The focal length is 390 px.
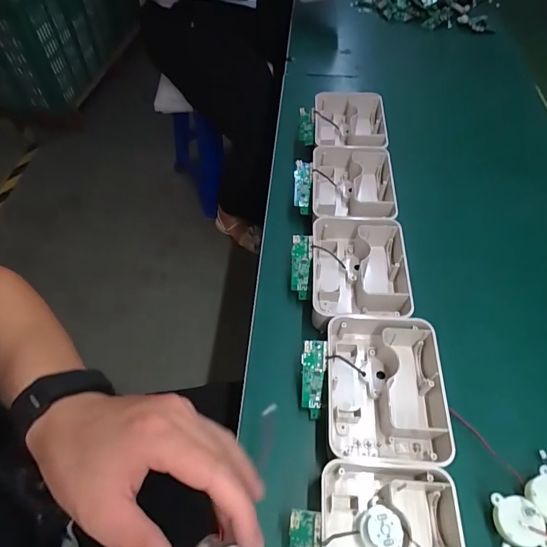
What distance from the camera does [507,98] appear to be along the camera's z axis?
69.7 cm

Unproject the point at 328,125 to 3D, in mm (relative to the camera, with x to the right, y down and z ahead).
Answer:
(84, -223, 591)

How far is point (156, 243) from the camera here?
64.37 inches

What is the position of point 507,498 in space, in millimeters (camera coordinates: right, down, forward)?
(181, 174, 302)

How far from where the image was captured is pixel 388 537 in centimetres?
27.8

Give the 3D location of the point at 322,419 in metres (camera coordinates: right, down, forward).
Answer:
(0.044, 0.133, 0.357)

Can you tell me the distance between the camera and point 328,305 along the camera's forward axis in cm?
42.5

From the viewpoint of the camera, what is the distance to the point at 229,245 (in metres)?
1.446

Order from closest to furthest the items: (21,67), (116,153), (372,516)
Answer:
1. (372,516)
2. (21,67)
3. (116,153)

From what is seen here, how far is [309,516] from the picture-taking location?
0.287m

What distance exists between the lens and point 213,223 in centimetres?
146.2

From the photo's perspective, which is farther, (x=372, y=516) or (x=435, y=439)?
(x=435, y=439)

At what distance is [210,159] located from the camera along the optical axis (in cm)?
151.7

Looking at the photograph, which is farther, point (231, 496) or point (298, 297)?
point (298, 297)

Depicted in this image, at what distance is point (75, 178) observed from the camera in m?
1.668

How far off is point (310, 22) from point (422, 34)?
9.01 inches

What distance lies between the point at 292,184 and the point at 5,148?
5.907ft

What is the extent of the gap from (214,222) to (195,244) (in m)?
0.160

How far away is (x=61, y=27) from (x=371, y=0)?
1.255 meters

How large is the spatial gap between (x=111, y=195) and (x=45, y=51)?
57.7 centimetres

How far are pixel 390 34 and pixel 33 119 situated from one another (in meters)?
1.476

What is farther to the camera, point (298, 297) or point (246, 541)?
point (298, 297)

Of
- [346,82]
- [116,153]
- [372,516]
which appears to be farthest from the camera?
[116,153]
